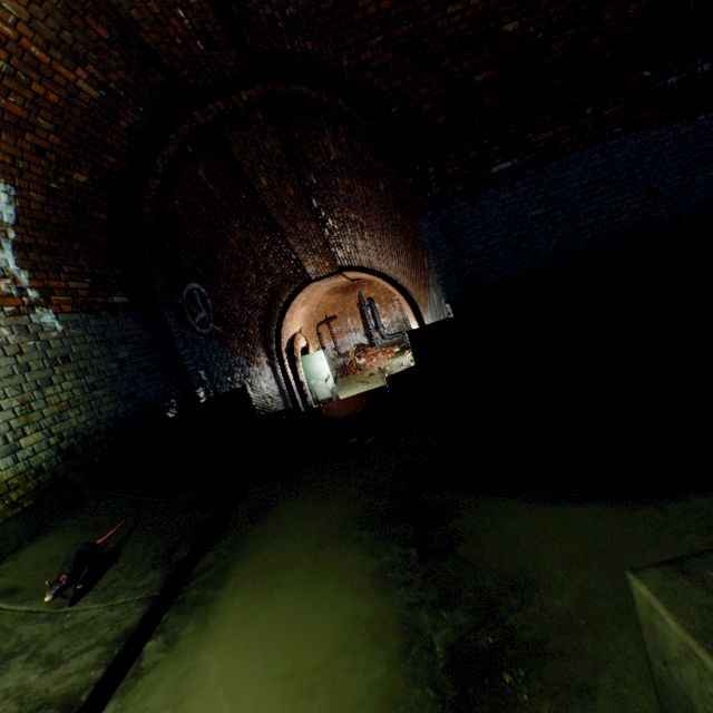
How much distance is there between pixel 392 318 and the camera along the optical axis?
66.3ft

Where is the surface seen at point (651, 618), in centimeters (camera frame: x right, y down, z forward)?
(59, 53, 72)

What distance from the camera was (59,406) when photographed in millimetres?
3592

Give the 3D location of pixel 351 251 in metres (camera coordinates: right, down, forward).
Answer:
(-0.13, -2.77, 9.38)

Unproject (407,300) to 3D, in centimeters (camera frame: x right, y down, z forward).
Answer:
(145, -161, 1021)

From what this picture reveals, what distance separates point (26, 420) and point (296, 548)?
9.23 feet

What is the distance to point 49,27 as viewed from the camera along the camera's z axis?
3.25 meters

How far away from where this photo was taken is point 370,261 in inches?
382

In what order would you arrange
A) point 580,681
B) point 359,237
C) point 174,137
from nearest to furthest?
point 580,681 → point 174,137 → point 359,237

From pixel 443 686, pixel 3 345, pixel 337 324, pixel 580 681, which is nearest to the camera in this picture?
pixel 580 681

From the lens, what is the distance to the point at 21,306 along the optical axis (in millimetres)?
3512

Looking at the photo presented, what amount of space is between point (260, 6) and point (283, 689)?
18.7 feet

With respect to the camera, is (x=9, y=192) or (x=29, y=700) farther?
(x=9, y=192)

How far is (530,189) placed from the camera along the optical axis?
502 cm

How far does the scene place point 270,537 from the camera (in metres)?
2.66

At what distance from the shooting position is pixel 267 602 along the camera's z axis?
2.03 meters

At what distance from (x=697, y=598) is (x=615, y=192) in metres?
5.93

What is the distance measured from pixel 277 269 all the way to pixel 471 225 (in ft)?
17.9

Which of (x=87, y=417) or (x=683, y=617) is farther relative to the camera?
(x=87, y=417)

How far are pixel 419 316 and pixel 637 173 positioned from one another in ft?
19.4

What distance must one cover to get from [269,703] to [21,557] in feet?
8.02

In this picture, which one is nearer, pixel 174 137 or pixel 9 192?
pixel 9 192

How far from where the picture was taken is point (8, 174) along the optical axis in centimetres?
351
